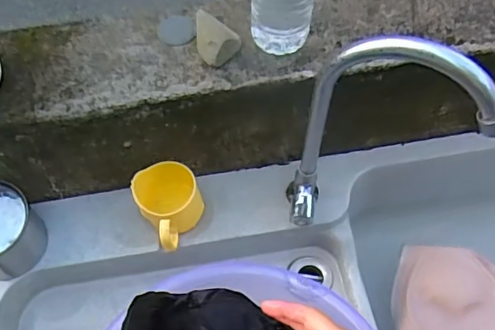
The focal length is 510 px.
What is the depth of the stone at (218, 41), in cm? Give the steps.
Edges: (195, 14), (240, 48)
Real size ≈ 6.4 cm
Size in the image = √((240 − 195)² + (48 − 14)²) = 56 px
Depth = focal length × real size / size in the image = 510 × 6.4 / 56 = 58.3 cm
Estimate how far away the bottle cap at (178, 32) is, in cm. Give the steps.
Edges: (157, 30), (195, 30)
Real size ≈ 4.5 cm
Size in the image = 195 − 157 = 38 px
Depth = focal length × real size / size in the image = 510 × 4.5 / 38 = 60.4 cm
